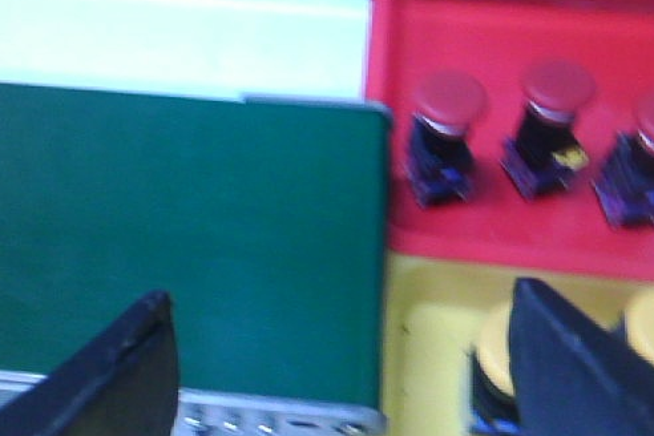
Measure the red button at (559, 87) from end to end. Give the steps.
Actual span ≈ 3.5 cm
Edge pixels: (524, 87), (594, 87)
Apparent span = 594 − 524 = 70 px
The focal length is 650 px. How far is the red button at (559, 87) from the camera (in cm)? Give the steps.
Distance from the camera = focal length × actual span ÷ apparent span = 650 × 3.5 ÷ 70 = 32.5 cm
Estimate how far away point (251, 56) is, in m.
0.465
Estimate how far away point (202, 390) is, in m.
0.253
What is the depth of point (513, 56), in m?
0.462
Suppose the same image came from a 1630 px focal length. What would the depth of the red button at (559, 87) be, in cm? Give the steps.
Distance from the camera = focal length × actual span ÷ apparent span = 1630 × 3.5 ÷ 70 = 81.5 cm
